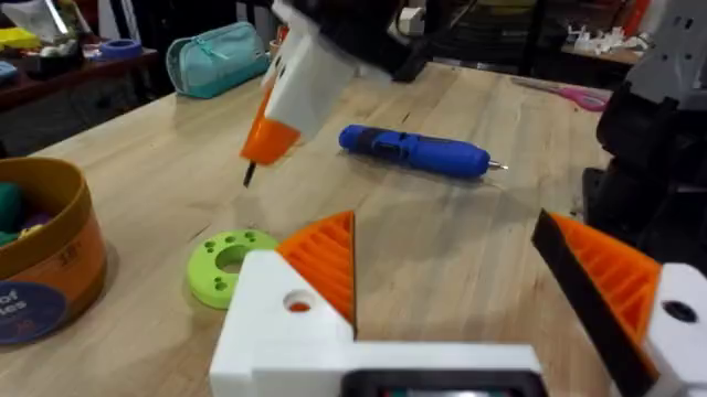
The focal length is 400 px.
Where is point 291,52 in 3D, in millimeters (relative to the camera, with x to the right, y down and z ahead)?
(-34, -86, 229)

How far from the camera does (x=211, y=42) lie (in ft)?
2.404

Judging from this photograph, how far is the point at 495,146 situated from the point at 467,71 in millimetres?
366

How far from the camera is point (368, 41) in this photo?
8.48 inches

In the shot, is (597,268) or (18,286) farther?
(18,286)

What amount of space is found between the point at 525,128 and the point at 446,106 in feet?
0.465

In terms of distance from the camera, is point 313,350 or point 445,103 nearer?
point 313,350

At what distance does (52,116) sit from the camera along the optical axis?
239.4 cm

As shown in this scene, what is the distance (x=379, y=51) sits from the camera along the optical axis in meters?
0.220

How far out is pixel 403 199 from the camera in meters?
0.488

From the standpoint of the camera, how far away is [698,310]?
11.2 centimetres

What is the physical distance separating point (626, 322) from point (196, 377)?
0.916 ft

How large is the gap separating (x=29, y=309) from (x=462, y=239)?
0.381 m

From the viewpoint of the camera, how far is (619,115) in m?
0.372

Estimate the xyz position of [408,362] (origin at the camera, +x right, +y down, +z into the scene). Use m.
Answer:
(0.013, 0.036, 0.091)

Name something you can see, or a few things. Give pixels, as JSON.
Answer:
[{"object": "small dark screw", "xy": [249, 174]}]

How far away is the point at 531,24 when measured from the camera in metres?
1.620

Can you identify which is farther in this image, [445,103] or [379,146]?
[445,103]
